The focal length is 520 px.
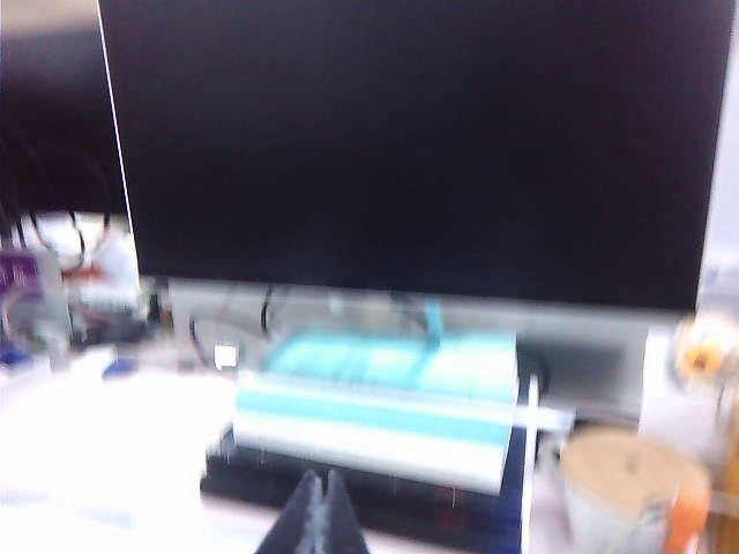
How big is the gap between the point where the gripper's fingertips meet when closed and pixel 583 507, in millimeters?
363

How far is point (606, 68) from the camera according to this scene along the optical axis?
0.39 m

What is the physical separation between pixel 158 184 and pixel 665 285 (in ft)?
1.55

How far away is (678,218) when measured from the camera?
0.41m

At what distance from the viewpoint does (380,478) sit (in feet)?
1.48

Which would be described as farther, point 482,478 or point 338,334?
point 338,334

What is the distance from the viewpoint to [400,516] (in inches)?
17.14

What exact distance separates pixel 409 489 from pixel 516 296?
18.9 cm

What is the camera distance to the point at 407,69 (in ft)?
1.40

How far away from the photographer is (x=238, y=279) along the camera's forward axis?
1.758 ft

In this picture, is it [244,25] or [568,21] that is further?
[244,25]

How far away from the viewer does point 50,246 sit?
0.83 meters

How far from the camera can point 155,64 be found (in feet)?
1.59

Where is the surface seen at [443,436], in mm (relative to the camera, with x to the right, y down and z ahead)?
(58, 138, 449)

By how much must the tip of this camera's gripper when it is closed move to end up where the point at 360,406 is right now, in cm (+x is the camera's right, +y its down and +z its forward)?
(-0.5, 8.0, 37.3)

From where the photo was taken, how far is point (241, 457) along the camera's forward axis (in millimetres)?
484

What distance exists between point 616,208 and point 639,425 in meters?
0.19

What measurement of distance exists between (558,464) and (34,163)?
0.99 m

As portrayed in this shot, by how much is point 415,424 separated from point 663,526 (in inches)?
7.62

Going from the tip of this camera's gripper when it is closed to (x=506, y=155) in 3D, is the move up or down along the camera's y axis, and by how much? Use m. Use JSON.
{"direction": "up", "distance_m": 0.134}

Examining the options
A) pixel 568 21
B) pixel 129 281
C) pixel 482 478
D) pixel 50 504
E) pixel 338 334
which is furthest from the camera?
pixel 129 281

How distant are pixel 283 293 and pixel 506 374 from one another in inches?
9.18

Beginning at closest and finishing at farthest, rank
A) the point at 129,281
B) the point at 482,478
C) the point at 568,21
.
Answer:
the point at 568,21, the point at 482,478, the point at 129,281

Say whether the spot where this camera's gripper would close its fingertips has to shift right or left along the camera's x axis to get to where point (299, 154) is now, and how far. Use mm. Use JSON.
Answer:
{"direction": "left", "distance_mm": 60}

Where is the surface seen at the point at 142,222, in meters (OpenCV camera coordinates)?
(-0.242, -0.055, 0.546)

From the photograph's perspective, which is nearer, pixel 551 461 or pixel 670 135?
pixel 670 135

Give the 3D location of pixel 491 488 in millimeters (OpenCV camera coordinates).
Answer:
(93, 172, 426)
